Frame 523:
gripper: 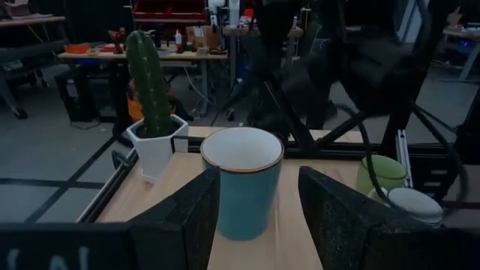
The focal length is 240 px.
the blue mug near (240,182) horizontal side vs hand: left
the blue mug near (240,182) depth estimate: 0.240 m
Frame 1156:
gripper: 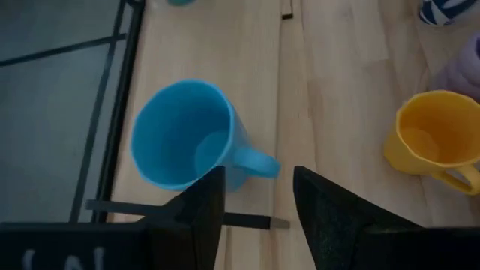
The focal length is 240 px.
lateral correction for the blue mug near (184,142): left by 0.067 m
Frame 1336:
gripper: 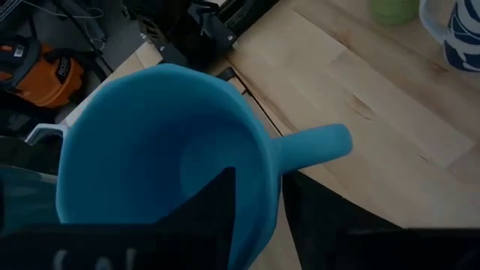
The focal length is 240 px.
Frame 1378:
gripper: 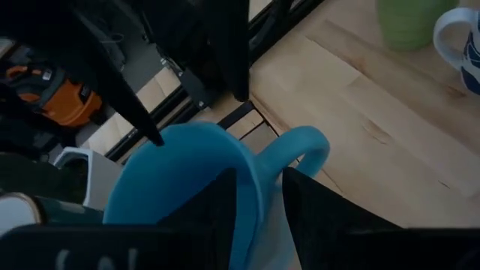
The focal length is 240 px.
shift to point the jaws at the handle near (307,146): right by 0.021 m / up by 0.012 m
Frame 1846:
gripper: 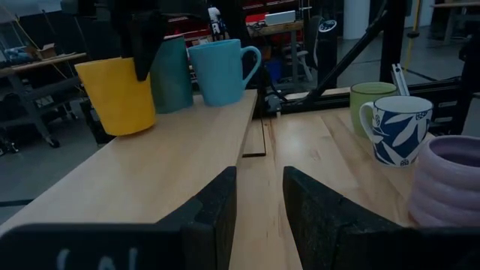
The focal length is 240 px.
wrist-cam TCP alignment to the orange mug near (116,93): left by 0.167 m / up by 0.004 m
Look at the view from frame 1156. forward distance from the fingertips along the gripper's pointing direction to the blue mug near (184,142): 0.127 m
